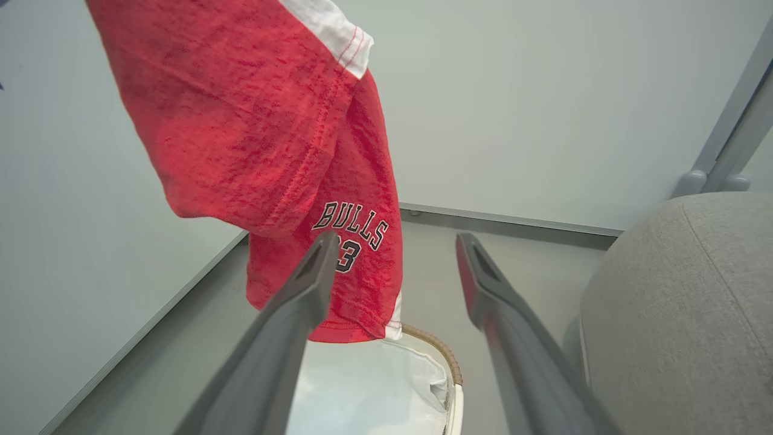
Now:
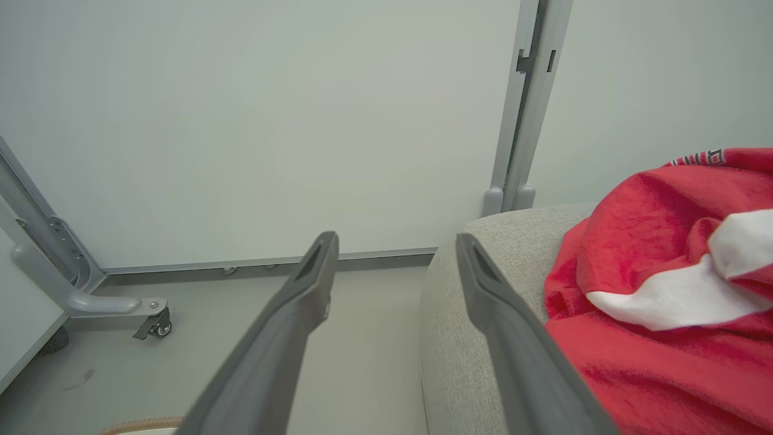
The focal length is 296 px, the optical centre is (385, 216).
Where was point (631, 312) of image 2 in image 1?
out of view
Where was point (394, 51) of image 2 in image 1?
out of view
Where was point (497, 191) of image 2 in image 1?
[700, 175]
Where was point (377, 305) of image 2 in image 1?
[519, 271]
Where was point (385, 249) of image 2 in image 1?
[538, 218]
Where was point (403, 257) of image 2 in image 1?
[550, 232]
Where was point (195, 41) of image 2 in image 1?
out of view
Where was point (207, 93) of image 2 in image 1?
[409, 36]
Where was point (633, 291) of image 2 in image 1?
out of view
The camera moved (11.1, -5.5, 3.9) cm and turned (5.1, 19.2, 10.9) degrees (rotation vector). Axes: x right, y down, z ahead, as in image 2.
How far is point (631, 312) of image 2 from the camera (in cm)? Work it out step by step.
Same point in image 1: out of view, so can't triangulate
Estimated depth ≈ 16.9 cm
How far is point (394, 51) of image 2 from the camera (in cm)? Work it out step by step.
Same point in image 1: out of view, so can't triangulate
Estimated depth ≈ 48.8 cm
